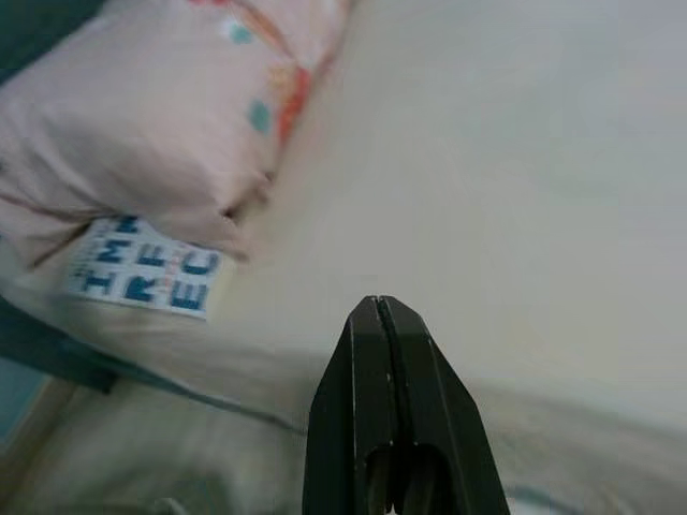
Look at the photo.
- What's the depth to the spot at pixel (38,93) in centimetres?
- From the viewpoint of this photo, the spot at pixel (38,93) is 48 cm away.
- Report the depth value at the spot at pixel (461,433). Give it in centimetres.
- The z-distance from the camera to the spot at pixel (461,433) is 7 cm.
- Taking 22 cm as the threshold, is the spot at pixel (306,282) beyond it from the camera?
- yes
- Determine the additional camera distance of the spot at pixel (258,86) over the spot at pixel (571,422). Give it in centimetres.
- Along the viewing axis, the spot at pixel (258,86) lies beyond the spot at pixel (571,422) by 10 cm.
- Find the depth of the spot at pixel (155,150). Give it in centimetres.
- In this image, the depth of the spot at pixel (155,150) is roughly 42 cm.
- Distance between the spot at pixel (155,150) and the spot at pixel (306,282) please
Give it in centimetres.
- Measured point to point, the spot at pixel (155,150) and the spot at pixel (306,282) are 20 cm apart.
